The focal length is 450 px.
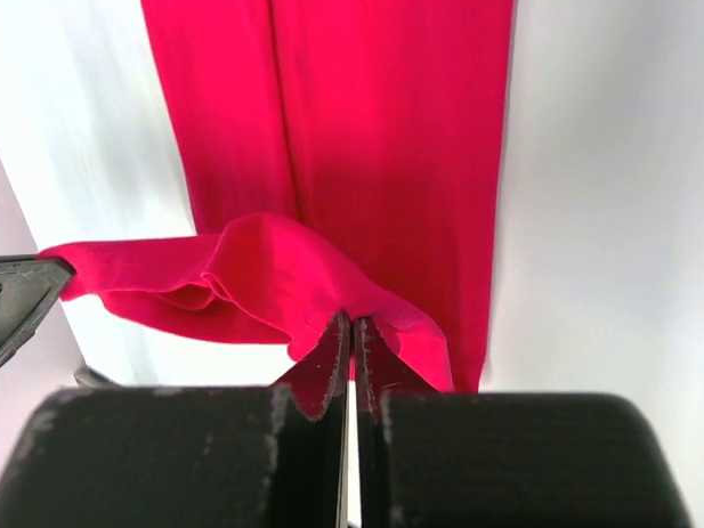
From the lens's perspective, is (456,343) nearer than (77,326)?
Yes

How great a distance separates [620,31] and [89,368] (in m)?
0.840

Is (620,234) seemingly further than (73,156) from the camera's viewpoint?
No

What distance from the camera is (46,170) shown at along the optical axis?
0.529m

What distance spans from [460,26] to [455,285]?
0.415 ft

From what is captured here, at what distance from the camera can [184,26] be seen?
0.971 ft

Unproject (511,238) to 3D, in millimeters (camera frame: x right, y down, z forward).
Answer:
(79, -12, 217)

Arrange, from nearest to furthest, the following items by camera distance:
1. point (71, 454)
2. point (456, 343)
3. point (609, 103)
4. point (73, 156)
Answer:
1. point (71, 454)
2. point (609, 103)
3. point (456, 343)
4. point (73, 156)

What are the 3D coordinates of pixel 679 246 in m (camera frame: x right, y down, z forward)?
(0.133, -0.007, 0.176)

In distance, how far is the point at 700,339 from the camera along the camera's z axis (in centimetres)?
18.2

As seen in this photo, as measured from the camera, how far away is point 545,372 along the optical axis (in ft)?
0.756

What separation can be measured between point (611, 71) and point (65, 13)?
0.441 meters

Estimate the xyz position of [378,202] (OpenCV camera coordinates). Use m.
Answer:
(0.015, -0.034, 0.251)

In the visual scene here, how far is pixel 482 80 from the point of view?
0.196 meters

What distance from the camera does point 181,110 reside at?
327 millimetres

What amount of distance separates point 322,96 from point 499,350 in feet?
0.568

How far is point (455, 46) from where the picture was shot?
0.196 m

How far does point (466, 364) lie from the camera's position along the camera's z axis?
0.253 m

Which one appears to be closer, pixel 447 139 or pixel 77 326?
pixel 447 139

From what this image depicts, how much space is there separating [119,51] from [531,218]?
13.81 inches

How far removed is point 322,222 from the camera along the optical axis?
0.280 m

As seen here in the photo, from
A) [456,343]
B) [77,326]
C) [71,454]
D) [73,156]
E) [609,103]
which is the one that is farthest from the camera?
[77,326]

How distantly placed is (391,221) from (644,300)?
0.128 meters
